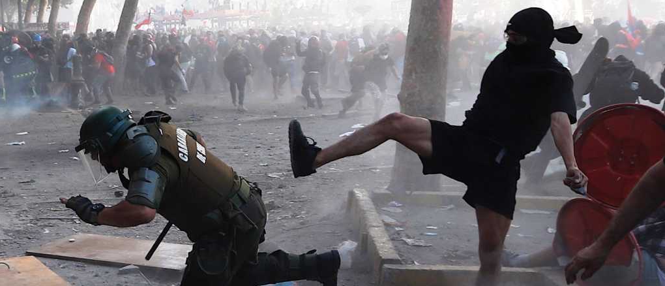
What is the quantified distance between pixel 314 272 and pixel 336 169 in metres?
5.16

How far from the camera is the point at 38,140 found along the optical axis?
11.2 metres

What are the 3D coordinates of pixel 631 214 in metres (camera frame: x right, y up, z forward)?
(0.92, -0.22, 2.12)

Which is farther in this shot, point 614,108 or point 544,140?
point 544,140

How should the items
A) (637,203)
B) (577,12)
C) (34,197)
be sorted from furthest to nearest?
1. (577,12)
2. (34,197)
3. (637,203)

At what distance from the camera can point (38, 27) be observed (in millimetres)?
25906

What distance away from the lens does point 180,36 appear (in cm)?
2572

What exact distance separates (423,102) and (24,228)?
386 cm

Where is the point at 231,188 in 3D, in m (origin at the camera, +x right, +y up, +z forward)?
(-0.48, -0.22, 3.30)

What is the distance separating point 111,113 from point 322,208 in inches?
160

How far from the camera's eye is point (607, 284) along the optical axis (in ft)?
12.6

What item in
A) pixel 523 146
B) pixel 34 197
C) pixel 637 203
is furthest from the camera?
pixel 34 197

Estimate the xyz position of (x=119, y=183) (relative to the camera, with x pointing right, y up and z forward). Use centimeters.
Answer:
(-248, -47, 806)

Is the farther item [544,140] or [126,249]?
[544,140]

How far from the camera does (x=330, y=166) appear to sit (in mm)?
9016

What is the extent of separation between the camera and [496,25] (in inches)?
1164

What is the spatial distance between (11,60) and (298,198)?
405 inches

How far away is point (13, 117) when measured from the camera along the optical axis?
13.9 metres

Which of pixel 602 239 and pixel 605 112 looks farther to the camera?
pixel 605 112

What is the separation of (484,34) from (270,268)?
20582 millimetres

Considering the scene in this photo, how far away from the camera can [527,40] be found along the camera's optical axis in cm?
341

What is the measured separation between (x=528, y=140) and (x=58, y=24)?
33.4 meters

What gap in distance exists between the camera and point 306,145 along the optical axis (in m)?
3.66
